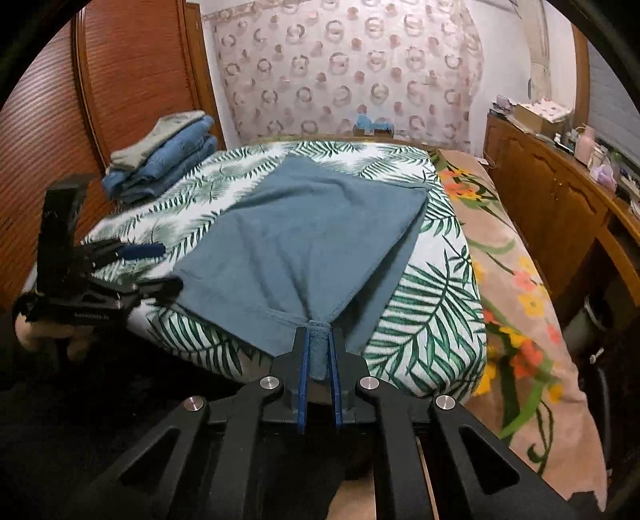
In the depth comparison of the spot at x=312, y=65 and the spot at x=223, y=322, the closer one is the spot at x=223, y=322.
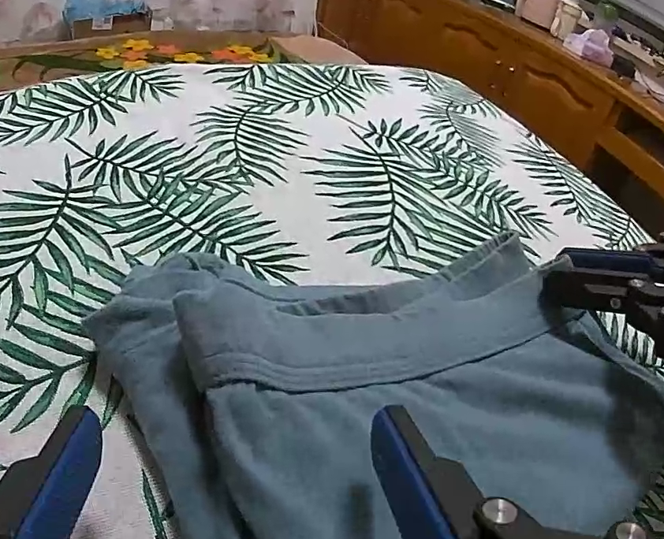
In the depth comparison of the spot at x=212, y=2 and the spot at x=19, y=187, the closer one is the spot at x=19, y=187.
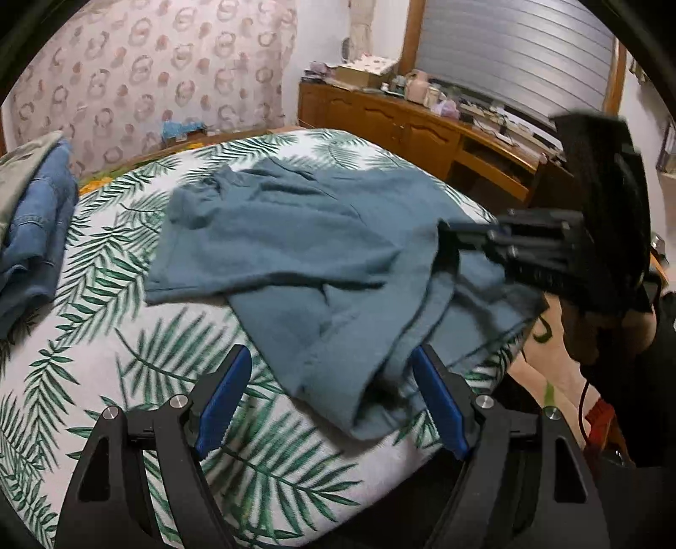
In the depth comparison of the spot at x=340, y=502 and the spot at x=426, y=149, the closer one is the spot at x=340, y=502.
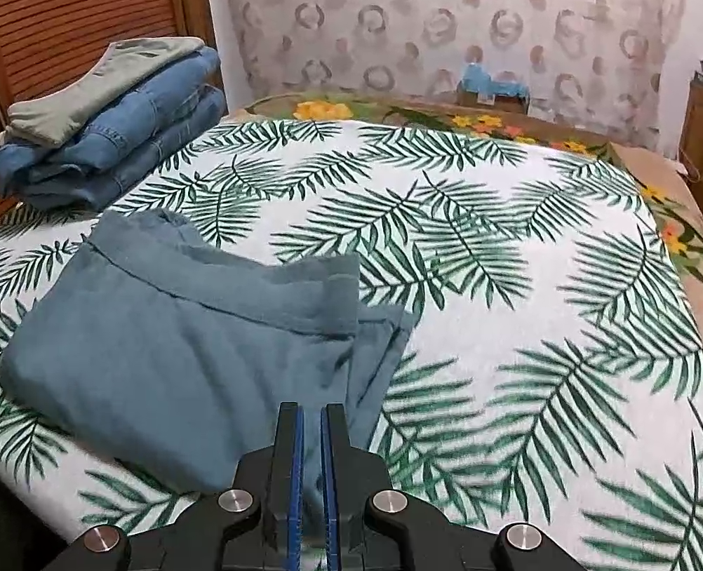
In the depth comparison of the spot at x=646, y=153 and the spot at x=518, y=179, the closer one is the spot at x=518, y=179.
